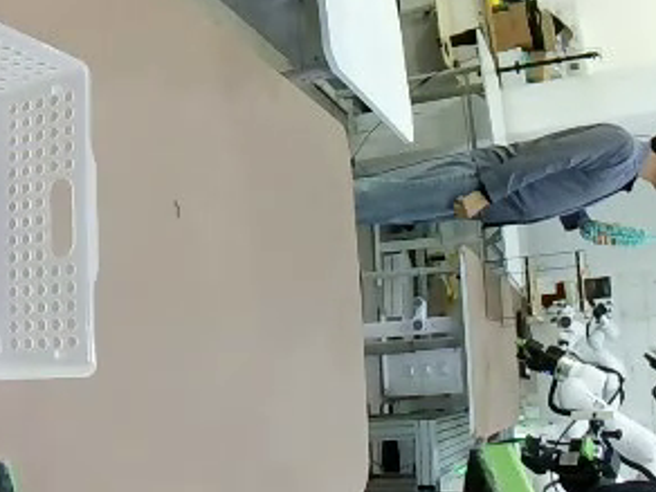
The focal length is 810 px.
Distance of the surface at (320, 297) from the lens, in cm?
109.2 centimetres.

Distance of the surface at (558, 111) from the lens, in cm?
460.3 centimetres.

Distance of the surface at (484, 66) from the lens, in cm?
446.8 centimetres.

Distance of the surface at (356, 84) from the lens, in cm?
151.7 centimetres.

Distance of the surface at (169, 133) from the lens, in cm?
76.3 centimetres.

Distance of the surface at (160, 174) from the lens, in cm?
73.7 centimetres.

